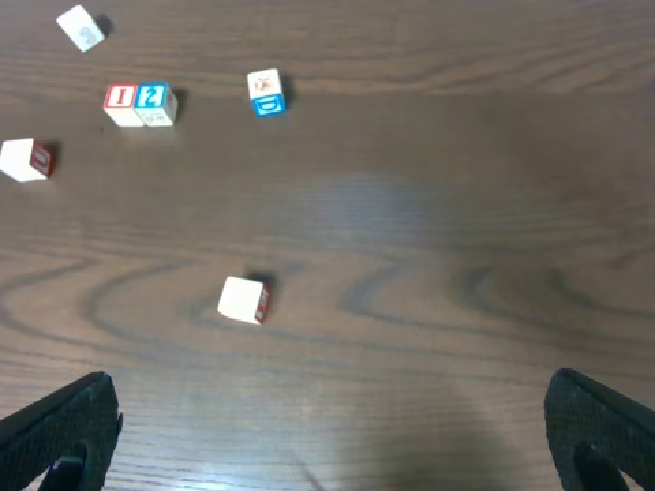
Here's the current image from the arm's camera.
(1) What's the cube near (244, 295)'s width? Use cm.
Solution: 4
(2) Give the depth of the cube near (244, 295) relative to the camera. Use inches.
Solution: 14
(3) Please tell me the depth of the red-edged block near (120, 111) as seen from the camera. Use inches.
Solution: 17
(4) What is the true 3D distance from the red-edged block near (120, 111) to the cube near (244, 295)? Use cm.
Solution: 23
